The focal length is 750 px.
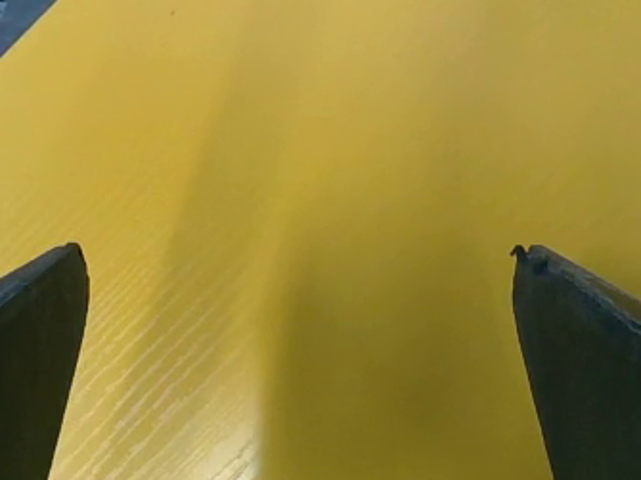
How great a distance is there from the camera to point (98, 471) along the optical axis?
19.3cm

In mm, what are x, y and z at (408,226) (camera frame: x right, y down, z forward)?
(21, -3, 184)

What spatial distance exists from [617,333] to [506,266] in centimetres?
7.2

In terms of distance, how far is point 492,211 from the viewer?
0.584ft

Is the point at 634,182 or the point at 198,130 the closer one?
the point at 634,182

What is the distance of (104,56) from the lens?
0.761 feet

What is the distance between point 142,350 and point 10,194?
0.237ft

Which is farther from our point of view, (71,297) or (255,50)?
(255,50)

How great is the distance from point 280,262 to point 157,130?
5.8 centimetres

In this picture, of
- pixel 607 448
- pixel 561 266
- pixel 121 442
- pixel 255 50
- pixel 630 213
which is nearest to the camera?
pixel 607 448

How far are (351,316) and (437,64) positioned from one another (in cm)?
6.9

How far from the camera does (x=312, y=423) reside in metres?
0.178

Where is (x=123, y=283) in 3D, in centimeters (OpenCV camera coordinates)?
(-5.4, 1.2, 20.7)

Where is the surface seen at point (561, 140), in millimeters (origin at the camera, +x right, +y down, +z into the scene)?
(57, -24, 177)

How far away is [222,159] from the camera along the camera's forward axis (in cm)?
20.7

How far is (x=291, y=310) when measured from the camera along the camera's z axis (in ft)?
0.617

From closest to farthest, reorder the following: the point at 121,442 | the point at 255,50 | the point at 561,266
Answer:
the point at 561,266 < the point at 121,442 < the point at 255,50

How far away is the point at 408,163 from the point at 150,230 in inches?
2.93

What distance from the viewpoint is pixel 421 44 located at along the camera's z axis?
0.644 ft

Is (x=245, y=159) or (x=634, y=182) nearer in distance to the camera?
(x=634, y=182)

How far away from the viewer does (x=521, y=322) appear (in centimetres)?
14.8

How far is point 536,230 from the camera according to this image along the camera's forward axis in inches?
6.82

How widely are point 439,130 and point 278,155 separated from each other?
4.4 centimetres
